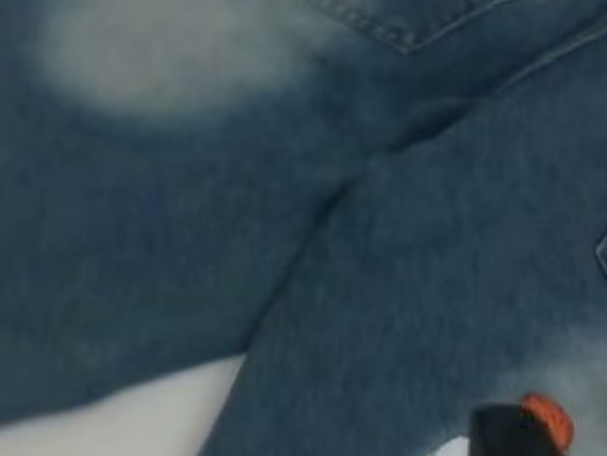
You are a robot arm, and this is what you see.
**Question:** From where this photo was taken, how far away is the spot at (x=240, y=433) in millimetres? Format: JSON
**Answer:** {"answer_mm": 387}

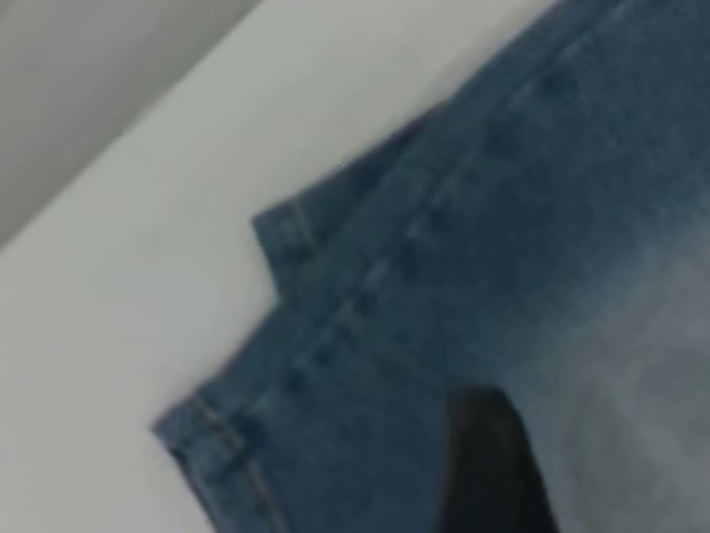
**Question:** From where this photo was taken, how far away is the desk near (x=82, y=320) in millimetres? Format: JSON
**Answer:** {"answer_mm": 367}

